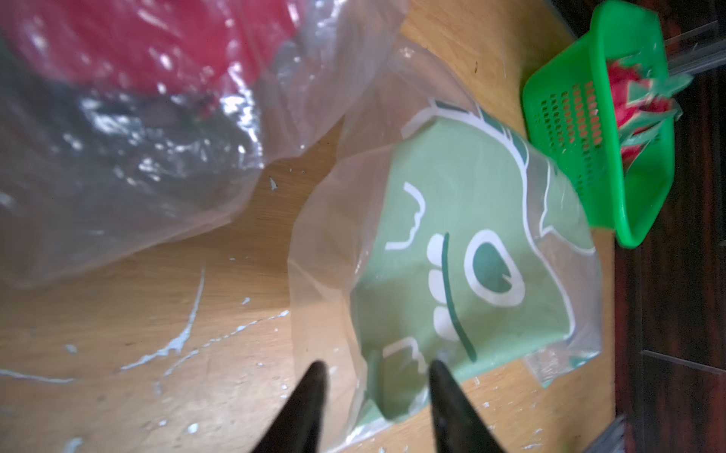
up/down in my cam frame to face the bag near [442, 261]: Up
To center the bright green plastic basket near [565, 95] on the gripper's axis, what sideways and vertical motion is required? Right by 0.226 metres; up by 0.085 metres
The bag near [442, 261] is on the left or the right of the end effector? Right
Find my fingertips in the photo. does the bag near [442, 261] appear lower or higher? Higher
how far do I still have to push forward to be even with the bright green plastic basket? Around 0.268 metres
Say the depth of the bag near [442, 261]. Around 0.118 metres
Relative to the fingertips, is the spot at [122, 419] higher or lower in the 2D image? Lower
